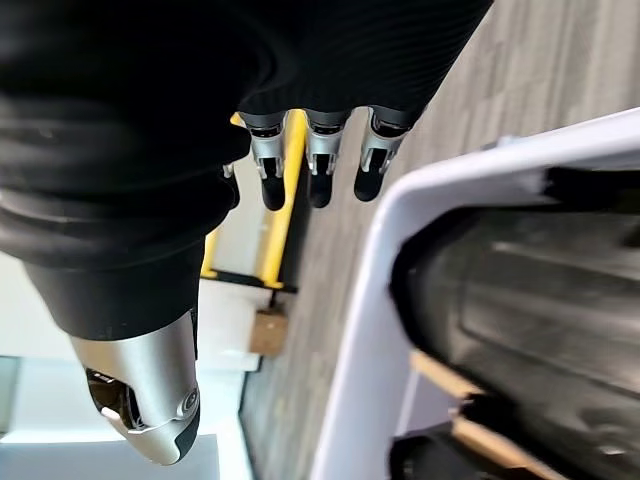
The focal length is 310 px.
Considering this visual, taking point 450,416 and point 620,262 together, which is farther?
point 450,416

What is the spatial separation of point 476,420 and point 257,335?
1.25 metres

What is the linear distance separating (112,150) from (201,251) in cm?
3.0

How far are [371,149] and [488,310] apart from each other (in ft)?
0.46

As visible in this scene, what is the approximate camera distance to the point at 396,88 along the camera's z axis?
0.09 metres

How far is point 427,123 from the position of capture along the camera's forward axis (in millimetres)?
900

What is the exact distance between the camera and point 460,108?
32.17 inches

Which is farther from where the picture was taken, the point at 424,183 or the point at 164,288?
the point at 424,183

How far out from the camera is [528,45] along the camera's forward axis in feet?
2.24

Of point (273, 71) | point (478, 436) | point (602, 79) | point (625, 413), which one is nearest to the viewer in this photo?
point (273, 71)

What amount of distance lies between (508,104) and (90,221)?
890mm

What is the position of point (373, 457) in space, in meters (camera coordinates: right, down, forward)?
(0.069, 0.204, 0.320)

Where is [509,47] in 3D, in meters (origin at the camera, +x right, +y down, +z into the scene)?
(0.470, -0.479, 0.722)

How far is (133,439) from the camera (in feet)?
0.27

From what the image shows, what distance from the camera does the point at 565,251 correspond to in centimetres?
17.3

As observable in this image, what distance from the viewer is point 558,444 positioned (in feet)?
0.55

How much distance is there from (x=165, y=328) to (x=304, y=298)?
4.130 feet

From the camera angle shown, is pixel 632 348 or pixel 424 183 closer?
pixel 632 348

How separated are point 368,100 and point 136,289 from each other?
7.6 centimetres

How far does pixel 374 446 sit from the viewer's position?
12.53 inches

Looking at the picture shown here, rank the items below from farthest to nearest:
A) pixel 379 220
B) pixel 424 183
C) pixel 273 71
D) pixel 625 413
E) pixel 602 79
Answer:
pixel 602 79, pixel 379 220, pixel 424 183, pixel 625 413, pixel 273 71

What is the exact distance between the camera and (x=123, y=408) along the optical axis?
0.254 feet

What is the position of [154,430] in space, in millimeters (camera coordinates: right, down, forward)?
(-39, 46, 82)
